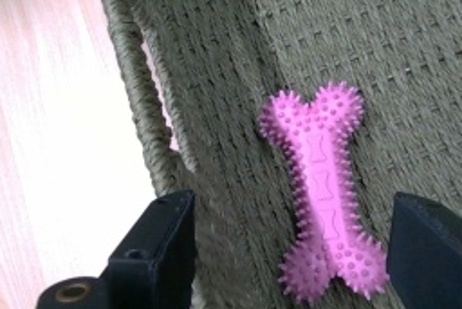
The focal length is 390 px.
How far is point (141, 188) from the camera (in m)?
0.258
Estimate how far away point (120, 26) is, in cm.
13.9
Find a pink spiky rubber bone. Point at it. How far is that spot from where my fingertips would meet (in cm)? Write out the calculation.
Where the fingertips would meet: at (284, 212), depth ≈ 11.2 cm
Pink spiky rubber bone: at (309, 129), depth ≈ 21.0 cm
Ahead = object depth - fingertip depth = 21.0 - 11.2 = 9.8 cm
Right of the fingertips ≈ 2.1 cm
Down from the fingertips ≈ -3.9 cm
Distance = sqrt(ahead^2 + right^2 + down^2) = sqrt(9.8^2 + 2.1^2 + (-3.9)^2) = 10.8 cm
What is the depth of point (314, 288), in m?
0.196
